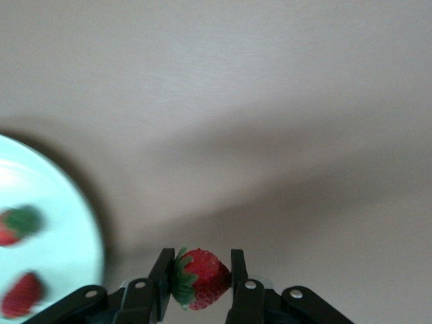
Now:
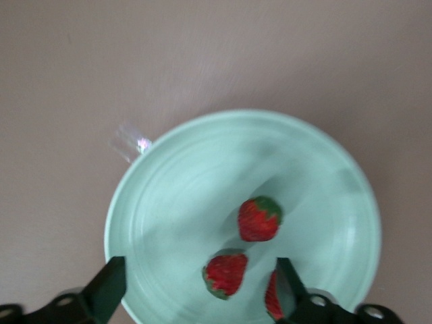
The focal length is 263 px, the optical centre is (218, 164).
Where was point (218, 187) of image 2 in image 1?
out of view
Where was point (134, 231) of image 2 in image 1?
out of view
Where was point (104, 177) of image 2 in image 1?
out of view
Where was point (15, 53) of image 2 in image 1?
out of view
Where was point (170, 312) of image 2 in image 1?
out of view
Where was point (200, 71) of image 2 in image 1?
[13, 86]
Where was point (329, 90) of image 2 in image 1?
[118, 147]
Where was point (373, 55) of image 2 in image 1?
[162, 133]
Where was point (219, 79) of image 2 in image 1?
[28, 100]
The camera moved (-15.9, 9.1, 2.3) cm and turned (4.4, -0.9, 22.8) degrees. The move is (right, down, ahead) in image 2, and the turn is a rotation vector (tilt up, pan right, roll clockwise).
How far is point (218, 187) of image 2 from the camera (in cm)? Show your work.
In image 1: out of view, so can't triangulate
Estimated depth ≈ 20.2 cm
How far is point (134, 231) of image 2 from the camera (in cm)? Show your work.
In image 1: out of view, so can't triangulate
Estimated depth ≈ 19.9 cm
